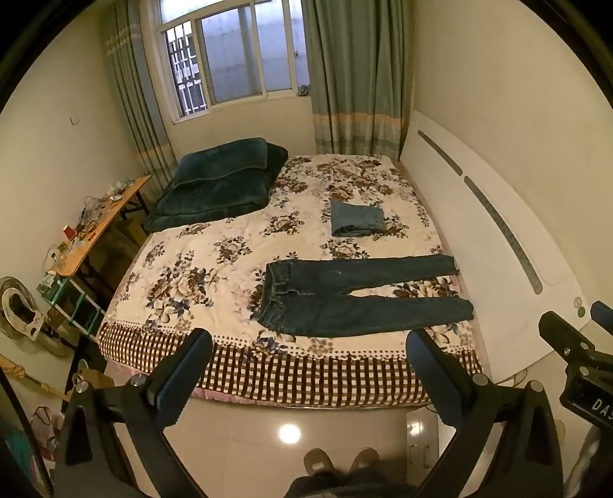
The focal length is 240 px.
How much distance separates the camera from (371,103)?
1.539 metres

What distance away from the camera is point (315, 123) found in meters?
1.731

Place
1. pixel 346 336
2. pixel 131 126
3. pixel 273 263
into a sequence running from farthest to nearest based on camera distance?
pixel 131 126
pixel 273 263
pixel 346 336

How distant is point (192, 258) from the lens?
1.128 meters

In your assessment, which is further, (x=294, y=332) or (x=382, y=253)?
(x=382, y=253)

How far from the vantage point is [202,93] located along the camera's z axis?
1.712 metres

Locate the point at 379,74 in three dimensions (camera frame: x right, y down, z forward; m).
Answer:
(0.551, -1.450, 1.339)

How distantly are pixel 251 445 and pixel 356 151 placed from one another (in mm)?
2251

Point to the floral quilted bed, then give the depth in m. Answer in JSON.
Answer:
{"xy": [214, 264], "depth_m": 1.082}

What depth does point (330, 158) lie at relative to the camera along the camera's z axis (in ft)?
5.732

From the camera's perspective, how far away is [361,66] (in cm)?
132.8

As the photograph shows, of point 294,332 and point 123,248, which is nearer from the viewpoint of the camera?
point 294,332

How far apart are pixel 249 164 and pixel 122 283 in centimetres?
109.5

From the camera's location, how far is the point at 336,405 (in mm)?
655

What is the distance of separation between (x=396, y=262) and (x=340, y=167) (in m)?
0.954

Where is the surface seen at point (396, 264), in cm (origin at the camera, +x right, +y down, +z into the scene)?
(39.1, 1.9, 98.7)

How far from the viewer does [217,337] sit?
81.3 cm

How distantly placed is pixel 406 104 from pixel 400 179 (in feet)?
2.520
